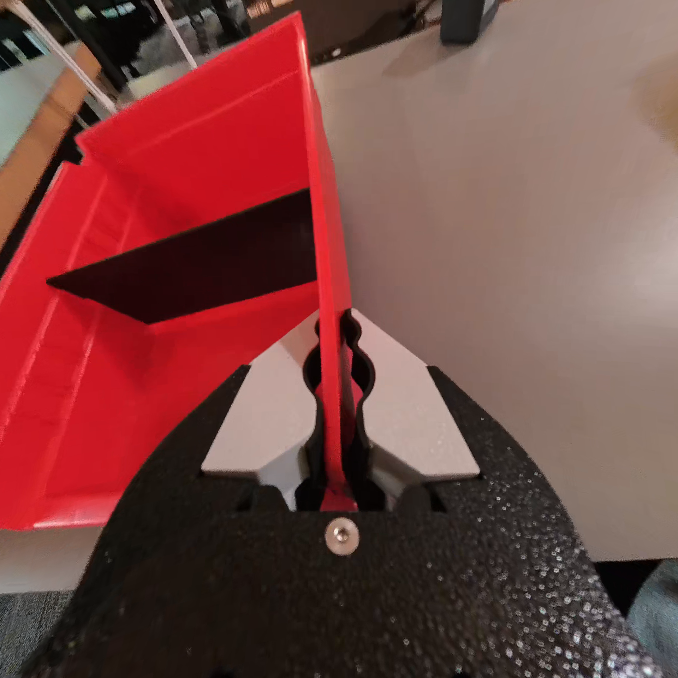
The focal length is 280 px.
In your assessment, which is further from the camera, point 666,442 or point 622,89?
point 622,89

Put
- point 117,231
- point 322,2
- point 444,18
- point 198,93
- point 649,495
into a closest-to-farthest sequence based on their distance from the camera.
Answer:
point 649,495 → point 198,93 → point 117,231 → point 444,18 → point 322,2

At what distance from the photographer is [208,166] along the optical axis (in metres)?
0.264

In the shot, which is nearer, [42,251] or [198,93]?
[42,251]

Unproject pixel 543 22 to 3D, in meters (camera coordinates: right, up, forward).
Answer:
(0.241, 0.372, 0.334)

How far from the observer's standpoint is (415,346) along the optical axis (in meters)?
0.208

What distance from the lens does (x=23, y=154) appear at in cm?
35.0

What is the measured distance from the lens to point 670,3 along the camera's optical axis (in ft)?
0.983

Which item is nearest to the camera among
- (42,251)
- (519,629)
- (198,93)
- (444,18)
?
(519,629)

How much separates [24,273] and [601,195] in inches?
16.56

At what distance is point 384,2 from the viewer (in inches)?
16.83

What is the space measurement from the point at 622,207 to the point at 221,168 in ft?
1.103

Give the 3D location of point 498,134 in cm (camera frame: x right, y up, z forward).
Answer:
(15.6, 20.0, 27.8)

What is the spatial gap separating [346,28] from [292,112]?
1.233 feet

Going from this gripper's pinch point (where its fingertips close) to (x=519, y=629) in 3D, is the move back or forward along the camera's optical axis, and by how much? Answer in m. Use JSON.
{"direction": "back", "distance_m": 0.111}

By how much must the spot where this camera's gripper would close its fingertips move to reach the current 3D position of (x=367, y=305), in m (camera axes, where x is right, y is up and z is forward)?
(0.023, 0.010, 0.080)

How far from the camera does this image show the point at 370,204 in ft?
0.906

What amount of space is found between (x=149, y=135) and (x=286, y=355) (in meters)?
0.270

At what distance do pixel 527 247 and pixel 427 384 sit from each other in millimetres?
200

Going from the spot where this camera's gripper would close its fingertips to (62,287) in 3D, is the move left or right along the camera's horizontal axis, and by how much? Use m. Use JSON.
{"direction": "left", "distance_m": 0.196}

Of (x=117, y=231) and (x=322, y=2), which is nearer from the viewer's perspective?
(x=117, y=231)

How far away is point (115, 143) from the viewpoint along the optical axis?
0.795ft

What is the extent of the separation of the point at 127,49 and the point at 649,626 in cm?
275.0

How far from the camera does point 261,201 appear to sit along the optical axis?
29.2cm

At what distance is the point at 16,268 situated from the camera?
0.182 m

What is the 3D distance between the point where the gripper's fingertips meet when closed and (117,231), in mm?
229

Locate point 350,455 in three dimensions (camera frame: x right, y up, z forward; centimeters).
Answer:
(0.4, -4.0, 9.8)
